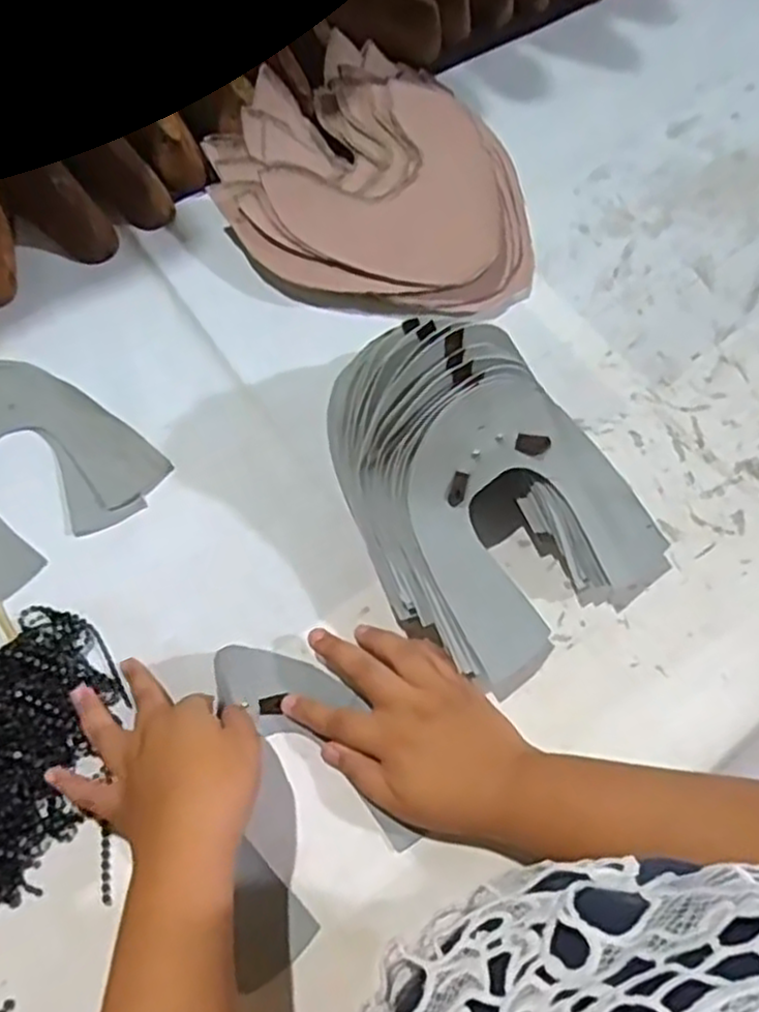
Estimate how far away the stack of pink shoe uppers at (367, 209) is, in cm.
59.4
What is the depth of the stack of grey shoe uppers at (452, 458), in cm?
45.5
